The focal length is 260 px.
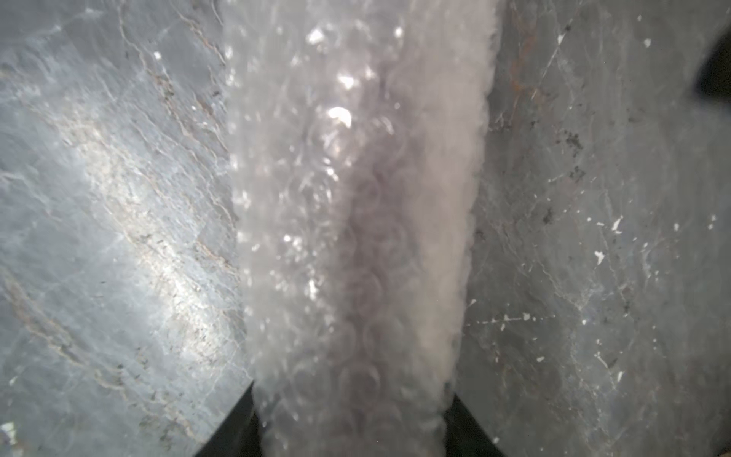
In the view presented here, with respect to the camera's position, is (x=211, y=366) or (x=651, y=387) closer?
(x=211, y=366)

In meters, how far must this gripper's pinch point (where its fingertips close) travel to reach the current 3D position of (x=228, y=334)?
0.061

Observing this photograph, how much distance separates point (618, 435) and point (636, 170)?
21.8 centimetres

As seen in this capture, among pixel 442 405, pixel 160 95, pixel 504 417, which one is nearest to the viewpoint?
pixel 442 405

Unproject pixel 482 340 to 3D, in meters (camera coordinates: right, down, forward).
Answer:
(0.081, 0.065, 0.161)

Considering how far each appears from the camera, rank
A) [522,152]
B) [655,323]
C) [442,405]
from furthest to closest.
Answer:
1. [655,323]
2. [522,152]
3. [442,405]

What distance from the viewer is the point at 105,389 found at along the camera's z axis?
0.104 m

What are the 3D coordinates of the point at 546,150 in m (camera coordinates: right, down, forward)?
(0.115, -0.044, 0.153)

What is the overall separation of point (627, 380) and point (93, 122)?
38.3cm

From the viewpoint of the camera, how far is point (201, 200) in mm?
104

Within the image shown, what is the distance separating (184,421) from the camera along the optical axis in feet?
0.379

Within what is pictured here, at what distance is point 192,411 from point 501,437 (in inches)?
7.82

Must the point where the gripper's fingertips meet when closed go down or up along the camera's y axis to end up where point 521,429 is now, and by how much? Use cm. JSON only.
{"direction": "down", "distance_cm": 8.6}

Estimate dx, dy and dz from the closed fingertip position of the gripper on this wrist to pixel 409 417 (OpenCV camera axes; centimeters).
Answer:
(1.2, -1.0, -3.6)

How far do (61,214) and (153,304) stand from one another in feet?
0.141

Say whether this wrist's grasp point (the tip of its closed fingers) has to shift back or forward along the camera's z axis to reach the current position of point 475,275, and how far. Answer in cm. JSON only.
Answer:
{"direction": "forward", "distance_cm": 5.6}

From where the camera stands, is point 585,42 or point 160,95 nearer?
point 160,95

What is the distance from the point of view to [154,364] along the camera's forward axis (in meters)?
0.108

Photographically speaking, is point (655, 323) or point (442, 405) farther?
point (655, 323)

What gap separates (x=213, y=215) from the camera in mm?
106

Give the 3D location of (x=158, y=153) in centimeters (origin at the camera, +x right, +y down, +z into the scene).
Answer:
(-7.5, -2.7, 9.8)

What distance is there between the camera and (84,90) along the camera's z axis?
8.9 centimetres

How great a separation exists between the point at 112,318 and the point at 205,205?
0.180 ft

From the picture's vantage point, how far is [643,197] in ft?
0.615

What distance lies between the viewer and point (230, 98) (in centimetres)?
10.2

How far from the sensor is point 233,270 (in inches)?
4.40
